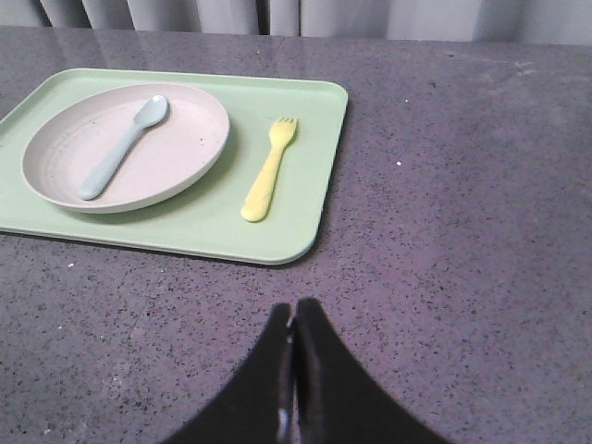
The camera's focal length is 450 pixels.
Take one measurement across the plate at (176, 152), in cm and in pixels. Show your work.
Real size: about 19.2 cm
Opposite edges: (26, 182), (226, 115)
Size in pixels = sqrt((226 - 26)^2 + (182 - 115)^2) = 211 px
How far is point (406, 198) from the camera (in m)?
0.41
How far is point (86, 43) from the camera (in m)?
0.66
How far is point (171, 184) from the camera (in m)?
0.43
